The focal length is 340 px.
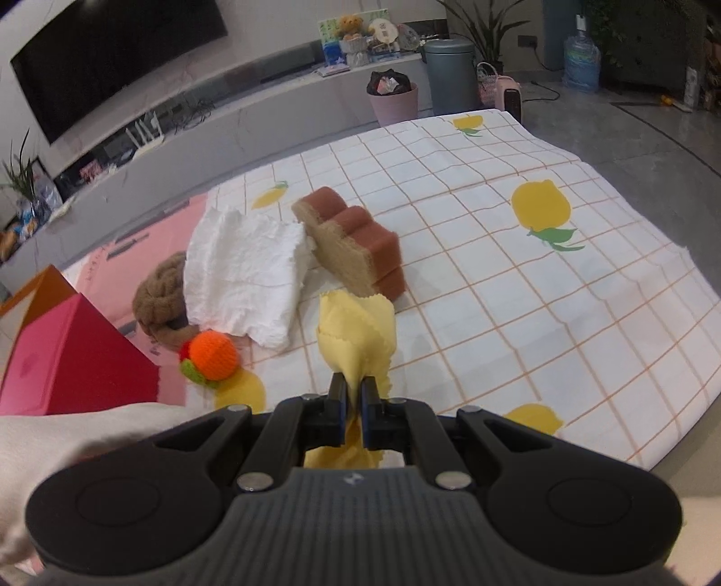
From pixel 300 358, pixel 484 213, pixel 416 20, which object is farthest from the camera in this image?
pixel 416 20

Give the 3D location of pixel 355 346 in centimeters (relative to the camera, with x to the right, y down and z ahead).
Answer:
(0.0, 1.9, 15.2)

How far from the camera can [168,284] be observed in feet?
0.969

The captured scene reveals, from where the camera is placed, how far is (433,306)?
0.902 feet

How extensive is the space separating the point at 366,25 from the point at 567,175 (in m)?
1.630

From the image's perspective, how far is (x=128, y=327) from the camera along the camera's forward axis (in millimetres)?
345

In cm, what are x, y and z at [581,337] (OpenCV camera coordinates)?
(17.7, 2.6, 22.2)

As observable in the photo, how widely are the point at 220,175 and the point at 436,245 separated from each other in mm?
1583

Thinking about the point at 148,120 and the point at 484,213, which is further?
the point at 148,120

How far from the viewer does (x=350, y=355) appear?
148 millimetres

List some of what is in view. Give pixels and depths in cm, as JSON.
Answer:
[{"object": "yellow cloth", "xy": [355, 328], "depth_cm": 15.9}, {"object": "tablecloth", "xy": [517, 288], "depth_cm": 26.5}]

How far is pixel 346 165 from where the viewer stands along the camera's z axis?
45.5 centimetres

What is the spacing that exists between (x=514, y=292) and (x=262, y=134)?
1575mm

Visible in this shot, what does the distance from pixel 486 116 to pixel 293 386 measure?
521 mm

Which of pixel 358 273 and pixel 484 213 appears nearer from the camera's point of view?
pixel 358 273

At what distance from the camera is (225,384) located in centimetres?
26.7

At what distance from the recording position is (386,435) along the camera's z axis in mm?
94

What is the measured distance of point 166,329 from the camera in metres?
0.302
